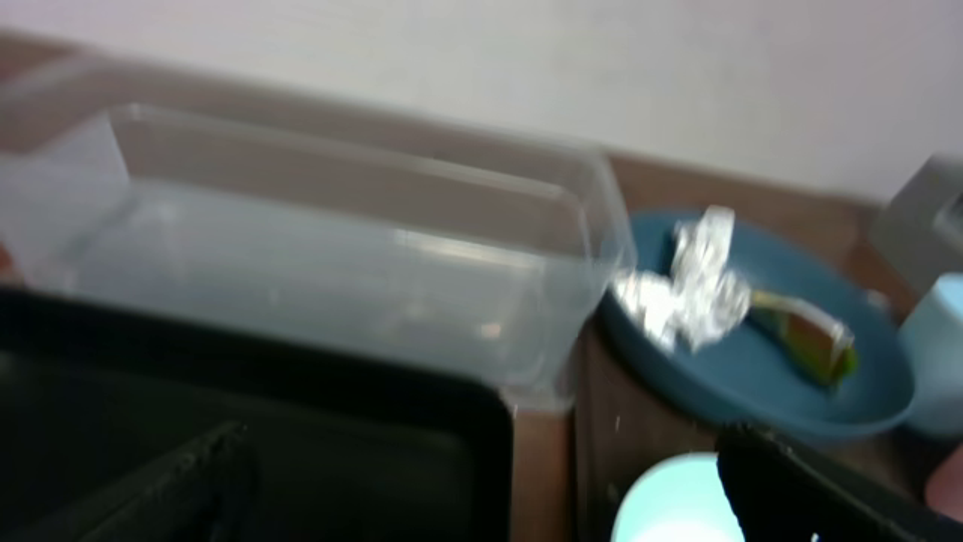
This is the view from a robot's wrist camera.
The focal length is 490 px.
Prompt: Please say if the dark blue plate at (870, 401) is on the left or right of the tool. Use a full sentence.
Response: Measured against the claw, the dark blue plate lies right.

Prompt: How deep is the dark blue plate relative to the fingertips, in the gripper's pointing direction in inches? Use a full sentence.
Response: Along the gripper's pointing direction, the dark blue plate lies ahead of the fingertips by 6.2 inches.

